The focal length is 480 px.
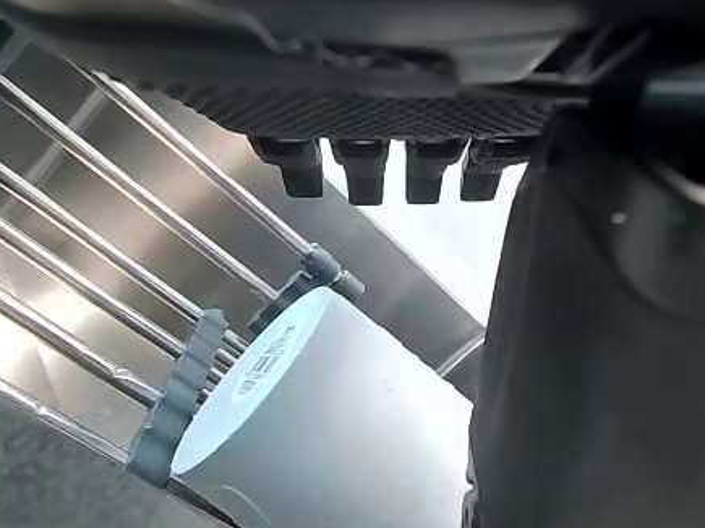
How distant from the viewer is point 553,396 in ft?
0.177

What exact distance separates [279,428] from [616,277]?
0.374 feet

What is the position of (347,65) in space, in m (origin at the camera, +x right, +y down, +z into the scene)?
(0.000, -0.022, 0.053)

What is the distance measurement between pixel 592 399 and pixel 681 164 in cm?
2.6

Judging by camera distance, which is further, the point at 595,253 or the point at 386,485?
the point at 386,485

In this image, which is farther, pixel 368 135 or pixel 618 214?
pixel 368 135

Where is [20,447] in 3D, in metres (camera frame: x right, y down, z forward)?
(-0.048, 0.027, 0.075)

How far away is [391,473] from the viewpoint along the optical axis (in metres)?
0.143

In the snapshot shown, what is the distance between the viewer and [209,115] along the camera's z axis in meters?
0.080

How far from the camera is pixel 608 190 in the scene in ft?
0.148

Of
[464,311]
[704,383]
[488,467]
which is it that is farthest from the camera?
[464,311]

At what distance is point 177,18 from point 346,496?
0.422 feet

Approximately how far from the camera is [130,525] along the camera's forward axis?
79 millimetres

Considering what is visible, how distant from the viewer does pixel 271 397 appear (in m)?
0.141

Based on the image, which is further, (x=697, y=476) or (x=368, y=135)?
(x=368, y=135)

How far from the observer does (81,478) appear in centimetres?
7.9

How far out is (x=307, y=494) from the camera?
5.45 inches

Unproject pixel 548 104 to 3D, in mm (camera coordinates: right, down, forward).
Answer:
(26, -21, 62)

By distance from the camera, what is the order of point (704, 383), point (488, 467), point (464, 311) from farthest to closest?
1. point (464, 311)
2. point (488, 467)
3. point (704, 383)

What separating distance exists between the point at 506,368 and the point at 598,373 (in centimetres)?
1.4

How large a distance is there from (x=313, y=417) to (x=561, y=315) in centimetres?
10.5

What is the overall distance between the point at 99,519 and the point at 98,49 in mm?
65

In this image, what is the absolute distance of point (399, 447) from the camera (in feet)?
0.484
